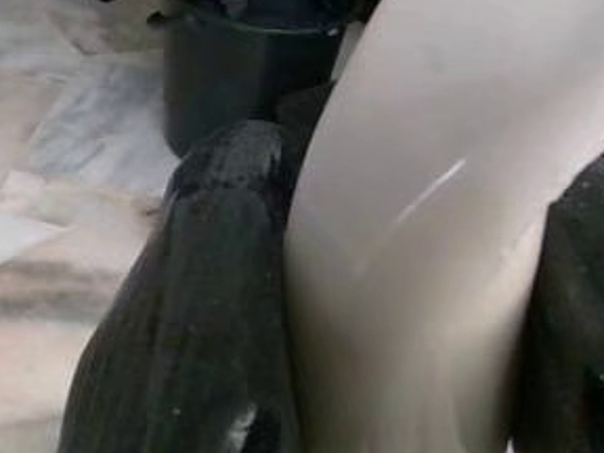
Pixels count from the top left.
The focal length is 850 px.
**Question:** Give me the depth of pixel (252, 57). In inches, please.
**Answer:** Somewhere near 41.8in.

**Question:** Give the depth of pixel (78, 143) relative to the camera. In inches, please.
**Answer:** Roughly 47.5in.

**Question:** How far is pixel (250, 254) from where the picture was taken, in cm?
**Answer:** The camera is 6.7cm from pixel (250, 254).

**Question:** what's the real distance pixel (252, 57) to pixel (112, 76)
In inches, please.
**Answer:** It's about 14.9in.

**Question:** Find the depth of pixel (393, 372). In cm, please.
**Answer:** Roughly 6.7cm from the viewpoint.

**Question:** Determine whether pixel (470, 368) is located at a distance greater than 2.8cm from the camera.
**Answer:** yes

